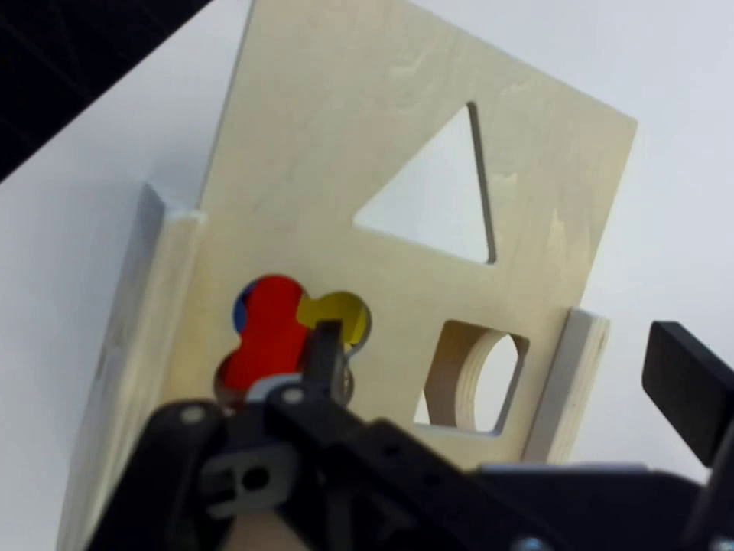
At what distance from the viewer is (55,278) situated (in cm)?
24.1

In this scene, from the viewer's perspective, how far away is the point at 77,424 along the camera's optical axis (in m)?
0.26

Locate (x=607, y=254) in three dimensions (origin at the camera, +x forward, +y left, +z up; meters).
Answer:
(0.367, -0.160, 0.014)

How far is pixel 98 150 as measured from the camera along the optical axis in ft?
0.78

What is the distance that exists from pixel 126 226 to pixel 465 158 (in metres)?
0.18

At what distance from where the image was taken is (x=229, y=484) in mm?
113

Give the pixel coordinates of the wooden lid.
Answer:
(404, 288)

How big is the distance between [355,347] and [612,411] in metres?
0.30

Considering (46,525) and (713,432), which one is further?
(46,525)

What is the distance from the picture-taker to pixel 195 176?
0.25 metres

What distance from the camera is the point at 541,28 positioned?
0.31 meters

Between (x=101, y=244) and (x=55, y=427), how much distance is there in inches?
3.30

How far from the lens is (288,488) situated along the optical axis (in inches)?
4.61

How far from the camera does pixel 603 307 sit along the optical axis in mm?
374

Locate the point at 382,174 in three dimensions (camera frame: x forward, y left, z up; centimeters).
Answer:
(15.8, -0.4, 2.8)

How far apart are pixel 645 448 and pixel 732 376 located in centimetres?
33.9

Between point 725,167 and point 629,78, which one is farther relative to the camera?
point 725,167

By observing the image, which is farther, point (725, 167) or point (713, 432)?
point (725, 167)
